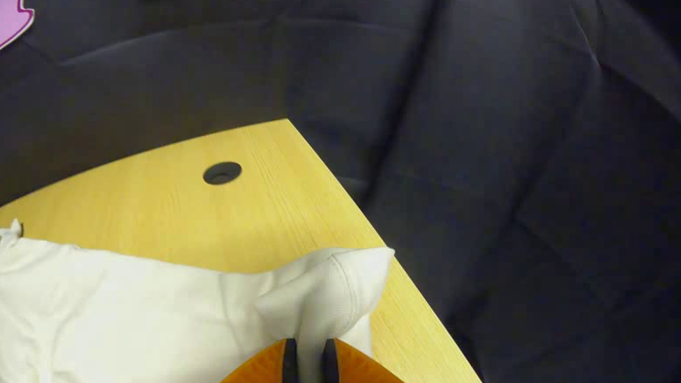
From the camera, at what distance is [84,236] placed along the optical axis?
240 mm

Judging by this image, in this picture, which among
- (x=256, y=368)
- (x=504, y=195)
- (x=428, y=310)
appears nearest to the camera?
(x=256, y=368)

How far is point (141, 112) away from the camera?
33.3 centimetres

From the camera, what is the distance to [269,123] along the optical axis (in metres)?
0.468

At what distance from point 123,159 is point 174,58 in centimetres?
21.6

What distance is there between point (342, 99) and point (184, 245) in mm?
351

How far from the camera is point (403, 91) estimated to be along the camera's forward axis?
0.434 metres

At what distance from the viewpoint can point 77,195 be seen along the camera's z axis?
29.9cm

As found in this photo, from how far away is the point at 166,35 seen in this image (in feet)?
0.870

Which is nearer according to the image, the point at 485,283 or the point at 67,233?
the point at 67,233

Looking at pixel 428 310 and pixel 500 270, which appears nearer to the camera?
pixel 428 310

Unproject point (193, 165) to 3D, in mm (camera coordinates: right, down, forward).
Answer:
(-206, -46, 361)

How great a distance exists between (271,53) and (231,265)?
341 millimetres

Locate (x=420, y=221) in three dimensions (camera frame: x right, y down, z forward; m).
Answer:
(0.153, 0.062, 0.521)

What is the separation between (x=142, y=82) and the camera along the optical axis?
29.8 centimetres

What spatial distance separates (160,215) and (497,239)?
0.560 metres

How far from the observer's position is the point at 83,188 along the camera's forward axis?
313mm

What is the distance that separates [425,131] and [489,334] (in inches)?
20.10

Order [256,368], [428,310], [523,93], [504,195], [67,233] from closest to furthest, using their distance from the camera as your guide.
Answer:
[256,368] < [428,310] < [67,233] < [523,93] < [504,195]

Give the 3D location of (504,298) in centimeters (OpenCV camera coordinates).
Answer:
(35.0, 23.6, 47.8)

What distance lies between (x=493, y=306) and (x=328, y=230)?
0.473m

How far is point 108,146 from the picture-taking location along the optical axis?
1.107 feet

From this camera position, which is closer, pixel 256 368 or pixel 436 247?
pixel 256 368
